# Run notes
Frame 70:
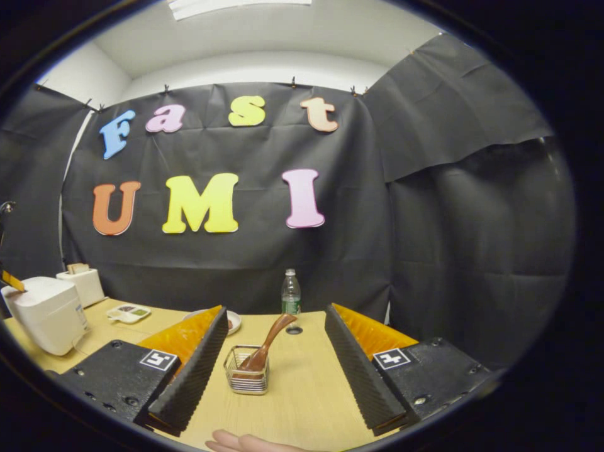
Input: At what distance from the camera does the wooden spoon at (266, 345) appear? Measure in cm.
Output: 31.1
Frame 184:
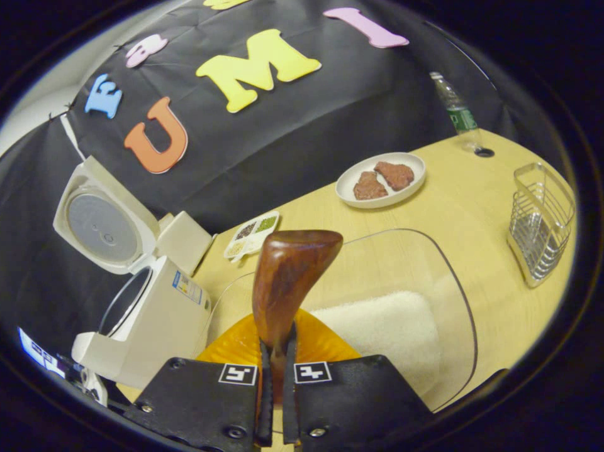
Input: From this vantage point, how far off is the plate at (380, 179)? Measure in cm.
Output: 42.4
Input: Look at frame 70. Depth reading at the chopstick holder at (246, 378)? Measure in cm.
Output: 23.4
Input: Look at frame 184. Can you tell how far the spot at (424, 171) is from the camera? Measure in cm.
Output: 32.4
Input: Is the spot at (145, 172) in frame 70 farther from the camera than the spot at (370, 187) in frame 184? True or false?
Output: True
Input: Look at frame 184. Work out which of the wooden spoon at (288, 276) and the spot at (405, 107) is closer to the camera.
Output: wooden spoon at (288, 276)
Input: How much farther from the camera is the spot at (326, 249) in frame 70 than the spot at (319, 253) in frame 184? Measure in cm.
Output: 80.9
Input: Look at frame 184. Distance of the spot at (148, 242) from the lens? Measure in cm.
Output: 27.8
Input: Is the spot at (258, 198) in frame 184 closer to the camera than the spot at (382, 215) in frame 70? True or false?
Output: True
